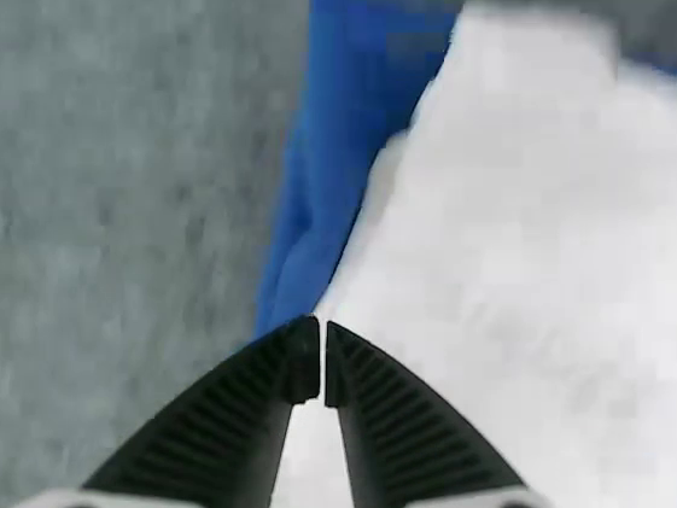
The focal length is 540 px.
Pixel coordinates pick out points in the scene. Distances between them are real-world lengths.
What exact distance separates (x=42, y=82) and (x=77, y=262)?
6.1cm

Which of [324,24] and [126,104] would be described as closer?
[324,24]

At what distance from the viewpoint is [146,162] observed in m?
0.189

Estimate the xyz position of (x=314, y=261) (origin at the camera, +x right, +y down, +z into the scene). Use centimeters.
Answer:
(-0.7, 0.2, 16.2)

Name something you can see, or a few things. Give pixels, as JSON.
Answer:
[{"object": "white shirt", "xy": [541, 258]}]

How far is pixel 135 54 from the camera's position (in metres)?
0.181

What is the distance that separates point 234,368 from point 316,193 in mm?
64

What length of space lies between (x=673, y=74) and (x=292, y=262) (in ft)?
0.490

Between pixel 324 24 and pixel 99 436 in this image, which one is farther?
pixel 99 436

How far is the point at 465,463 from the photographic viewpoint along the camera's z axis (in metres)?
0.087

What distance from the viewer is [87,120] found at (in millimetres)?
186

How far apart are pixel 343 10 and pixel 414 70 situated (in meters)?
0.026

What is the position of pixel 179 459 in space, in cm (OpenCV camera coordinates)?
(-2.5, 3.2, 8.7)

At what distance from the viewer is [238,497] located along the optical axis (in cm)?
8.2

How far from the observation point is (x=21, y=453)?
20.7 centimetres

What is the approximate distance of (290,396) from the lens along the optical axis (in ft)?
0.384

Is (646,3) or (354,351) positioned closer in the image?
(354,351)

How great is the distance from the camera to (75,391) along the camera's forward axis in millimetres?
204
